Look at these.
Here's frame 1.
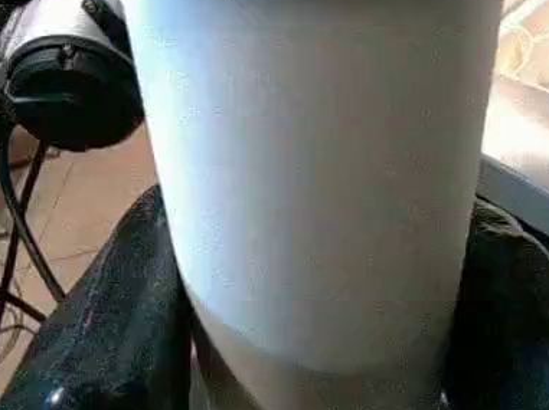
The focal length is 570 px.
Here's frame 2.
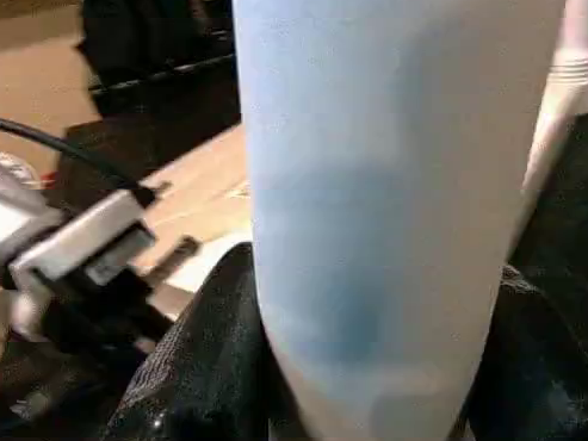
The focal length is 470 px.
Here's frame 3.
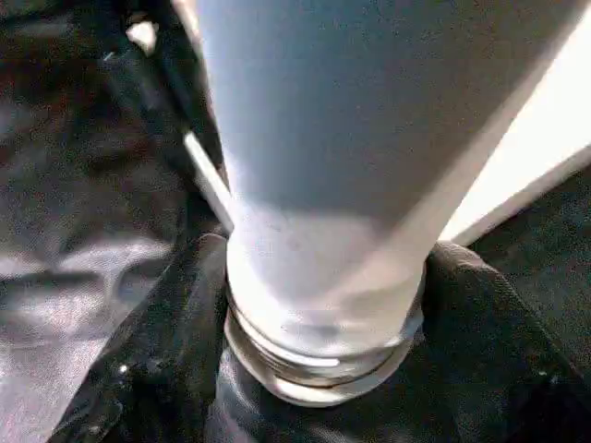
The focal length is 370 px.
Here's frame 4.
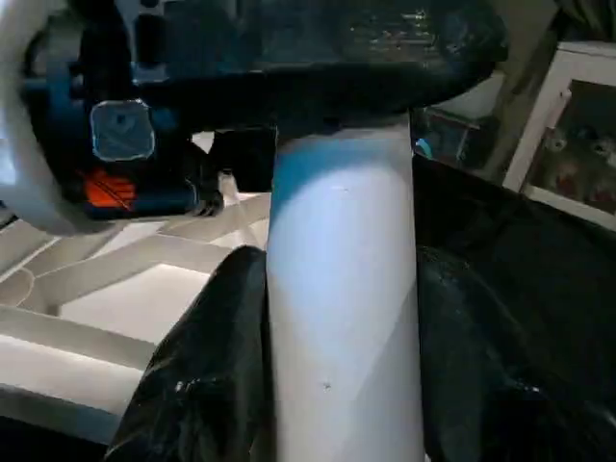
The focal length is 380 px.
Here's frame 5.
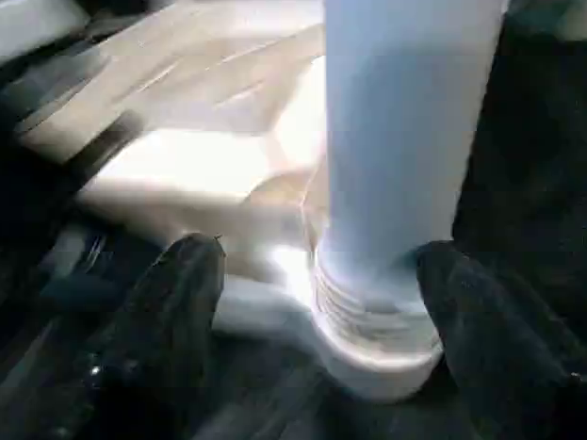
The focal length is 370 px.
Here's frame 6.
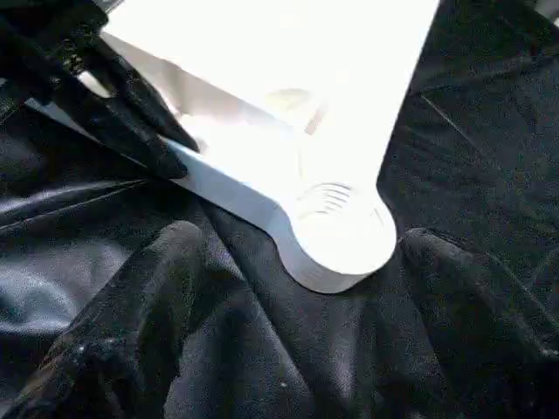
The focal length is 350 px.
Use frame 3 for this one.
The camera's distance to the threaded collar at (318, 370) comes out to 9.3 cm.
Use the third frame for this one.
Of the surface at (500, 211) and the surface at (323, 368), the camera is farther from the surface at (500, 211).
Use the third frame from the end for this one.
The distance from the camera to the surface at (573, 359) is 29.1 cm.
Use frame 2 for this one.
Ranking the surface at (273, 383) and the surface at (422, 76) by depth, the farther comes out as the surface at (273, 383).
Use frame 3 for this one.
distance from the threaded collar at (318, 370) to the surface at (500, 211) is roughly 10.2 cm
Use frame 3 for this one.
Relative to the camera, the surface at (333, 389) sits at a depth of 9.8 cm.
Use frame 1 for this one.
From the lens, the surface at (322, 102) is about 5.1 cm away.
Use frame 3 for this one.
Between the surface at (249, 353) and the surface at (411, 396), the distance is 5.7 cm.
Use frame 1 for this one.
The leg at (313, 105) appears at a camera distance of 5.1 cm.
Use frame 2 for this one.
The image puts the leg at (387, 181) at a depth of 5.1 cm.
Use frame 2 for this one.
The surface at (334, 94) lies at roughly 4.8 cm from the camera.
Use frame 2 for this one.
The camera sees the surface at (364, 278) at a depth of 5.7 cm.
